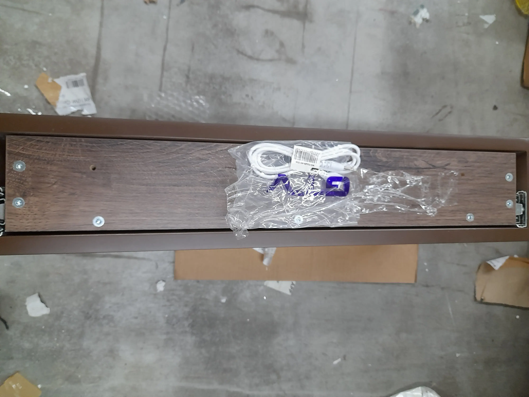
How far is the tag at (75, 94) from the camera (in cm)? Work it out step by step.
Edges: (55, 108), (96, 108)
Real size ≈ 7.3 cm
Size in pixels = 96 - 55 = 41 px
Focal length ≈ 380 px
Depth = focal length × real size / size in pixels = 380 × 7.3 / 41 = 67.7 cm
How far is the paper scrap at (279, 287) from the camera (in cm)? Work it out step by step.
Edges: (264, 284), (294, 286)
Real size ≈ 6.0 cm
Size in pixels = √((294 - 264)² + (286 - 284)²) = 30 px
Depth = focal length × real size / size in pixels = 380 × 6.0 / 30 = 76.0 cm
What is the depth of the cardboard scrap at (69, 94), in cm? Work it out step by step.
Edges: (37, 78), (96, 112)
Real size ≈ 11.9 cm
Size in pixels = √((96 - 37)² + (112 - 78)²) = 68 px
Depth = focal length × real size / size in pixels = 380 × 11.9 / 68 = 66.5 cm
